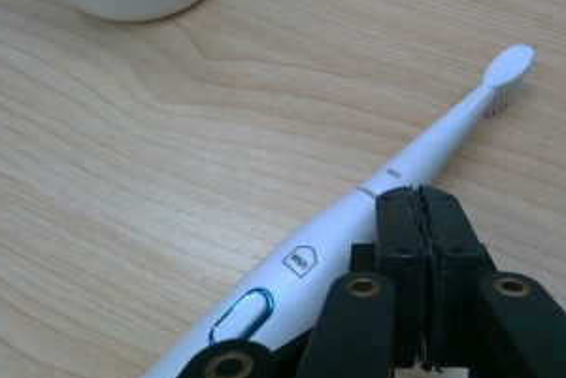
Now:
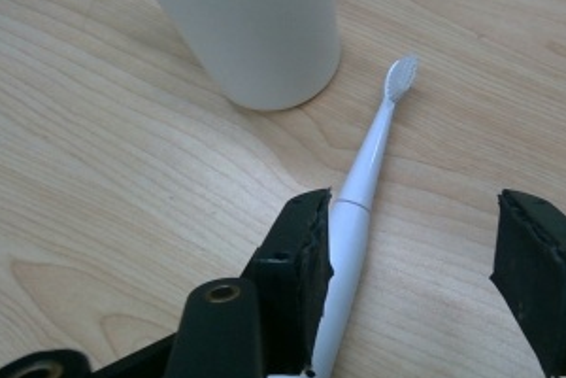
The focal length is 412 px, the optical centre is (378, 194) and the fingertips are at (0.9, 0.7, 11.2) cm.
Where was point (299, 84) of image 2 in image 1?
out of view
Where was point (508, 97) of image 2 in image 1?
[424, 2]
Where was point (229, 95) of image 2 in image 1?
[81, 6]
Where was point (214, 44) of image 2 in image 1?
out of view
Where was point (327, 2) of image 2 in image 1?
out of view
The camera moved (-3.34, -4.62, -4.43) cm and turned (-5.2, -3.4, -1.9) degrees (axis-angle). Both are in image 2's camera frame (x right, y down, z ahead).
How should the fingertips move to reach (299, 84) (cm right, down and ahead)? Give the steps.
Same point in image 1: out of view, so can't triangulate
Depth ≈ 19.8 cm
Right of the camera = (x − centre x) × depth ÷ focal length = (299 − 378) × 19.8 ÷ 412 = -3.8 cm
Down from the camera = (y − centre y) × depth ÷ focal length = (84 − 194) × 19.8 ÷ 412 = -5.3 cm
Offset = (right, down, depth) − fingertips = (-3.8, -5.3, 19.8) − (0.9, 0.7, 11.2) = (-4.7, -6.0, 8.6) cm
Is that point where the fingertips would close? no
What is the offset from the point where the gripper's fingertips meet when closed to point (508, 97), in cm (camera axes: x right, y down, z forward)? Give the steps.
Same point in image 1: (424, 2)
Lens distortion: small
Without the rotation = (424, 2) rotated by (5.2, 3.4, 1.9) degrees = (459, -46)
Disparity in y = -46 − 97 = -143 px
Pixels from centre = -46 − 194 = -240 px
Depth = (focal length × move down − pixels from centre × move ahead) ÷ disparity = (412 × (-4.62) − (-240) × (-4.43)) ÷ (-143) = (-1903.44 − 1063.2) ÷ (-143) = -2966.64 ÷ (-143) = 20.7 cm
Right of the camera = (x − centre x) × depth ÷ focal length = (508 − 378) × 20.7 ÷ 412 = 6.5 cm
Down from the camera = (y − centre y) × depth ÷ focal length = (97 − 194) × 20.7 ÷ 412 = -4.9 cm
Offset = (right, down, depth) − fingertips = (6.5, -4.9, 20.7) − (0.9, 0.7, 11.2) = (5.6, -5.6, 9.5) cm
Is that point where the fingertips would close? no
